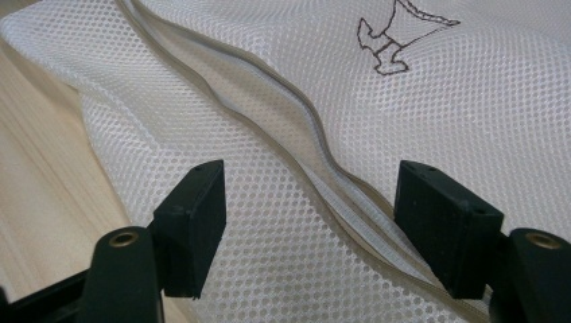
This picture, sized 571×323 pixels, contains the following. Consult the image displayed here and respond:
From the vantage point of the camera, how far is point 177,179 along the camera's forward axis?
0.136 m

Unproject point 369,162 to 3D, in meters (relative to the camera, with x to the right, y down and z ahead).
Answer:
(0.043, 0.001, 0.150)

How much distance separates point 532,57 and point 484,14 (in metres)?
0.050

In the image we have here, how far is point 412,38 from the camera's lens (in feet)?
0.634

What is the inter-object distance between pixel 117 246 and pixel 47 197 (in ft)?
0.381

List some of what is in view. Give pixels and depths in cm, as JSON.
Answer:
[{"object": "zipper", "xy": [296, 143], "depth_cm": 15.1}]

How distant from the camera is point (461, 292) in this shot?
2.82 inches

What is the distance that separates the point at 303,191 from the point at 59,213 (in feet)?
0.388

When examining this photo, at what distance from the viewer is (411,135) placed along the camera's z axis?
16.2 cm

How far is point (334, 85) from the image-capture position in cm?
16.9

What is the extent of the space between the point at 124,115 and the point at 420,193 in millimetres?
143

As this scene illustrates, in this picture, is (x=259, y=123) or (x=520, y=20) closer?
(x=259, y=123)

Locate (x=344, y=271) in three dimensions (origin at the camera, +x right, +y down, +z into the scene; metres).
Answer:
(0.025, 0.047, 0.124)

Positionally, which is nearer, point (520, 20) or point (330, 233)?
point (330, 233)

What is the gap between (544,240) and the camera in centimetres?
6.3

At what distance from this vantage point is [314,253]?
0.418 feet

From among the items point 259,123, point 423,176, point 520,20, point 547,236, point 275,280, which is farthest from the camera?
point 520,20

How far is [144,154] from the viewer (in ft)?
0.466
